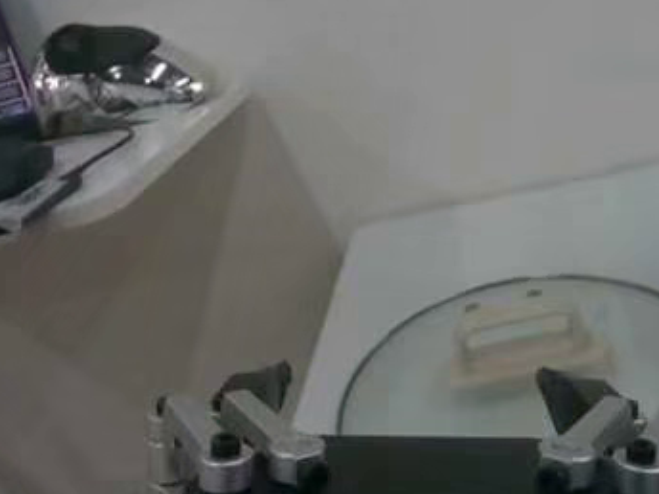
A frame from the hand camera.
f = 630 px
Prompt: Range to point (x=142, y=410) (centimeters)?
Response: roughly 101.9cm

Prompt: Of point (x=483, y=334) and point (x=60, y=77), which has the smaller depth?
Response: point (x=483, y=334)

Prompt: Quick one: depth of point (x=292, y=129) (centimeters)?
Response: roughly 75.2cm

